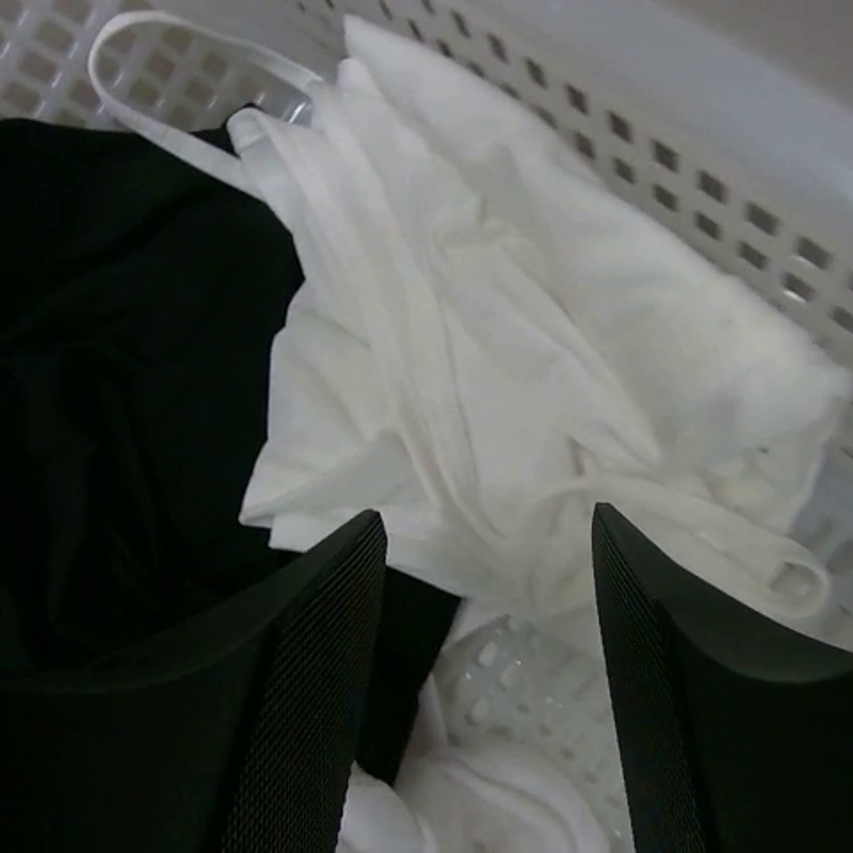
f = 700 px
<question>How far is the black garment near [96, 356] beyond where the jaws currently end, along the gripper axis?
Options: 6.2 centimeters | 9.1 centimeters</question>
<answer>6.2 centimeters</answer>
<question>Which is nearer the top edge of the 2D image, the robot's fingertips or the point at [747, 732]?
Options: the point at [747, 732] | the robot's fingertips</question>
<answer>the robot's fingertips</answer>
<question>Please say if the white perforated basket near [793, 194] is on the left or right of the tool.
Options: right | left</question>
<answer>right</answer>
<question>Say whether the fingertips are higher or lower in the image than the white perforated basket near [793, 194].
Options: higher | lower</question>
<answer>lower</answer>
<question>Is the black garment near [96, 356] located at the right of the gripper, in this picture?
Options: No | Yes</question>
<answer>No</answer>
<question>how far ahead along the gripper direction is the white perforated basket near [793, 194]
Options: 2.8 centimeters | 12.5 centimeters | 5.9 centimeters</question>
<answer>2.8 centimeters</answer>
